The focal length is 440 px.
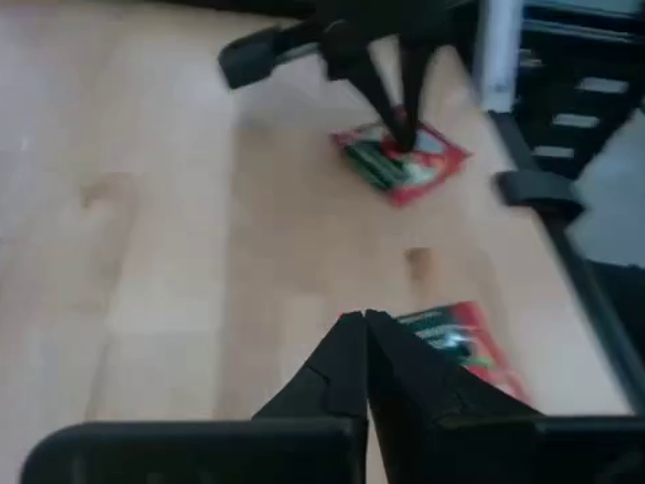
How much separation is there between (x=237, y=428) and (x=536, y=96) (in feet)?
1.663

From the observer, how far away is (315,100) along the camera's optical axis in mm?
316

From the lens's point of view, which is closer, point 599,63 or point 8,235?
point 8,235

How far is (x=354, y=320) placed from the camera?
99mm

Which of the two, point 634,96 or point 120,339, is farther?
point 634,96

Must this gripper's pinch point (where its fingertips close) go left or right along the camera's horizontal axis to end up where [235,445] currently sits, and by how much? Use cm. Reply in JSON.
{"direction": "left", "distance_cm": 1.6}

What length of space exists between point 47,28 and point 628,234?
1.698 metres

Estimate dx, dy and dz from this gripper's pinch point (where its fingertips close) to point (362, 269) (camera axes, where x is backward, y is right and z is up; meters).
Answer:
(-0.116, 0.011, 0.006)

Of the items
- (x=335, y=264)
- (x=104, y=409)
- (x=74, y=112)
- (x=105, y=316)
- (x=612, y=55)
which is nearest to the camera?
(x=104, y=409)

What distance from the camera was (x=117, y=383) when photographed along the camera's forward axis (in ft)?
0.562

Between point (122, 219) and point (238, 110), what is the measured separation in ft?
0.378

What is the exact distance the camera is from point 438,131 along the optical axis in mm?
314

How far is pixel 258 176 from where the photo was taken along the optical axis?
257 millimetres

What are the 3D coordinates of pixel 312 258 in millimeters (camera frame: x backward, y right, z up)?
(-225, -5, -9)

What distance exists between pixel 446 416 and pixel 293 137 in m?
0.248

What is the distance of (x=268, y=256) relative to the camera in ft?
0.727

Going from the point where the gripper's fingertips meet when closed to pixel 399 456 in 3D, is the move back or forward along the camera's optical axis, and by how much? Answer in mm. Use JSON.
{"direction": "back", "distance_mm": 35}

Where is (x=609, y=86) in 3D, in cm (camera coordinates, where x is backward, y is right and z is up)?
(-44.2, 29.2, 15.8)

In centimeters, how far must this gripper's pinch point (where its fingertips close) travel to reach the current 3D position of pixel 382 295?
10.9

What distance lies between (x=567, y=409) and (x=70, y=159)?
0.285 meters

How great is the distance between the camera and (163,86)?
0.987 feet

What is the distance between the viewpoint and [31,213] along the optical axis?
217 millimetres

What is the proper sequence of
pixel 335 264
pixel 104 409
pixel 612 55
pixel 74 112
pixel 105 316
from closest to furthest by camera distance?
pixel 104 409
pixel 105 316
pixel 335 264
pixel 74 112
pixel 612 55

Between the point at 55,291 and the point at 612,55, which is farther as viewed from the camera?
the point at 612,55

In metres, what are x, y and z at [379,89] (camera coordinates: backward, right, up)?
(-0.249, 0.032, 0.087)

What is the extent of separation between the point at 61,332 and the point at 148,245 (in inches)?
2.18

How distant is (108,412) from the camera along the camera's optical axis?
0.539 ft
